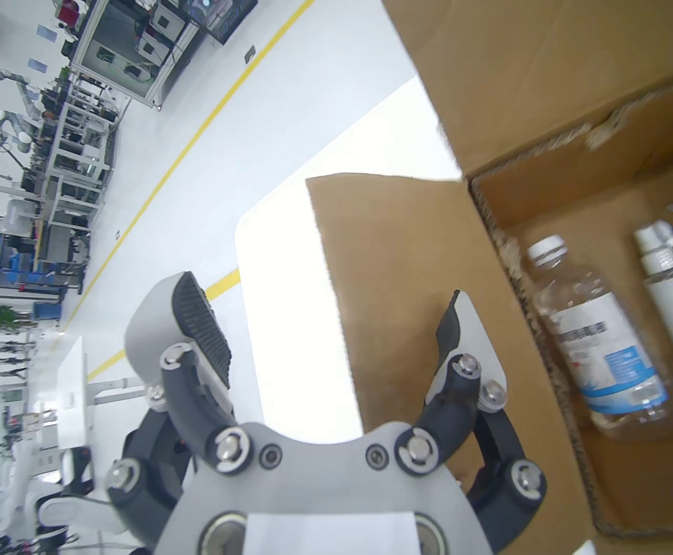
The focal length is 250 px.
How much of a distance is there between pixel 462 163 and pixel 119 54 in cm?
356.1

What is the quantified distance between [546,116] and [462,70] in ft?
0.195

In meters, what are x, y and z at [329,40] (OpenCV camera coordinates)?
(0.011, -1.338, 1.327)

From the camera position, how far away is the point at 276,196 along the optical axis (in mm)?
534

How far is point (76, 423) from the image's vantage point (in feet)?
3.900

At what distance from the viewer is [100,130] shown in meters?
3.581

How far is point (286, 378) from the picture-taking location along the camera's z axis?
46.8 cm

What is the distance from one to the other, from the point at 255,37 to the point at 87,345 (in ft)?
14.399

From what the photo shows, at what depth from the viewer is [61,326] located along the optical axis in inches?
165.24

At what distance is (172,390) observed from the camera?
0.070m

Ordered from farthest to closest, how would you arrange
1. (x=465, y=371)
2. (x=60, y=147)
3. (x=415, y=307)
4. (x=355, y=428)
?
(x=60, y=147)
(x=355, y=428)
(x=415, y=307)
(x=465, y=371)

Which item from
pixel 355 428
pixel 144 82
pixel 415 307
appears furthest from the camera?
pixel 144 82

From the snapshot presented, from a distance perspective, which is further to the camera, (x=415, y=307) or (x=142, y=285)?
(x=142, y=285)

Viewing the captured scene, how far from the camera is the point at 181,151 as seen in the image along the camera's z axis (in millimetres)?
2228

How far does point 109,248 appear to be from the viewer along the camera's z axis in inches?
125.51

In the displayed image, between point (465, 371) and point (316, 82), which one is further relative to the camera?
point (316, 82)

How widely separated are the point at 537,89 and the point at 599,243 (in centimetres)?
20.3

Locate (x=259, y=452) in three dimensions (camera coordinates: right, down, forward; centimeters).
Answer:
(-1.6, 4.1, 5.8)

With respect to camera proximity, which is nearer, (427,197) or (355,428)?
(427,197)

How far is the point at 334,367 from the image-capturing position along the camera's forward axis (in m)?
0.412

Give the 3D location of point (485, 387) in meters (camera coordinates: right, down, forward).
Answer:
(0.051, 0.035, 0.078)

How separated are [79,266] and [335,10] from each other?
473.2cm

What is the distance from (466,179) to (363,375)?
0.508ft
